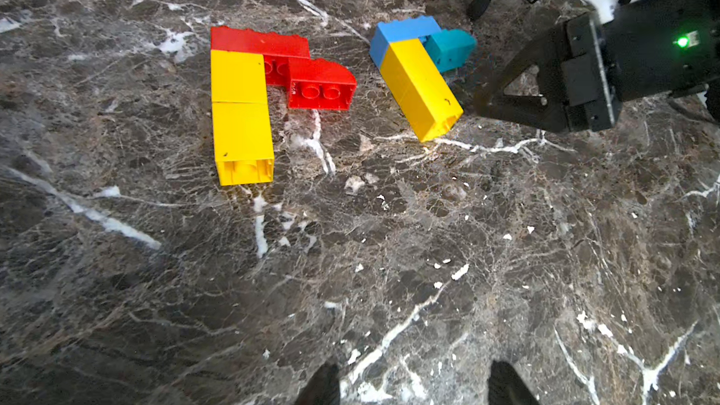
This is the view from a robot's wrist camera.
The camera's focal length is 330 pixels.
### open gripper how much for the red lego brick seen at <320, 87>? I need it in metres.
0.048

### Distance of the red lego brick seen at <320, 87> relative to the yellow brick seen at <425, 99>? I need it in metres.
0.083

### depth from camera for the red lego brick seen at <320, 87>
I need it in metres.
0.252

